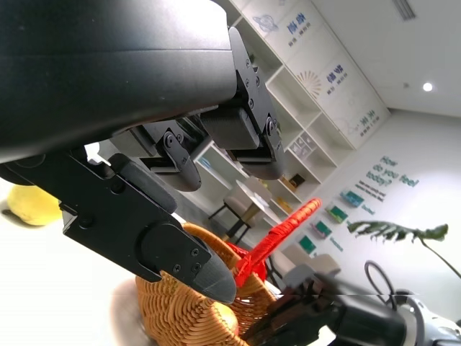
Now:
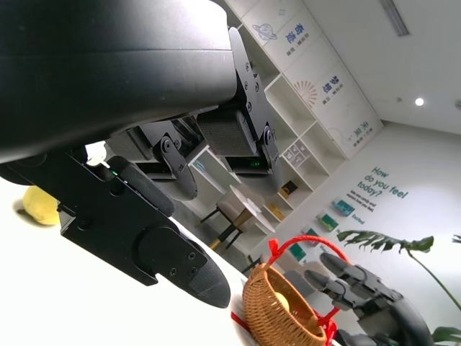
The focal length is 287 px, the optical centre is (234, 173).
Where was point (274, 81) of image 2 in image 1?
[276, 73]
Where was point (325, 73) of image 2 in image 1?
[329, 63]
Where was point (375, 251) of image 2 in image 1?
[388, 242]
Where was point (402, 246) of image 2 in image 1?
[415, 236]
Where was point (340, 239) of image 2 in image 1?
[350, 231]
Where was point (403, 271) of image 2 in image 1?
[416, 261]
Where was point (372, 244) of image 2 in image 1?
[384, 235]
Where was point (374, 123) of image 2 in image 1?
[380, 111]
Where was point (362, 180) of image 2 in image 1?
[371, 170]
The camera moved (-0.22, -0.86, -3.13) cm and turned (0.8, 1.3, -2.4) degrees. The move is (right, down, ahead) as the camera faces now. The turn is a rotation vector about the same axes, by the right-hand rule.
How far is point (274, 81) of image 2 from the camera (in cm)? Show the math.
In image 1: (276, 73)
Lens distortion: small
Corrected for the turn = (276, 73) rotated by (-0.8, -1.3, 2.4) degrees = (273, 79)
Disparity in y = 79 - 81 = -2 px, too small to triangulate
Depth by eye ≈ 375.6 cm
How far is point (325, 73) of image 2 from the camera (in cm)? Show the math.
In image 1: (329, 63)
Lens distortion: small
Corrected for the turn = (329, 63) rotated by (-0.8, -1.3, 2.4) degrees = (326, 72)
Disparity in x = 326 - 325 = 1 px, too small to triangulate
Depth by eye ≈ 372.6 cm
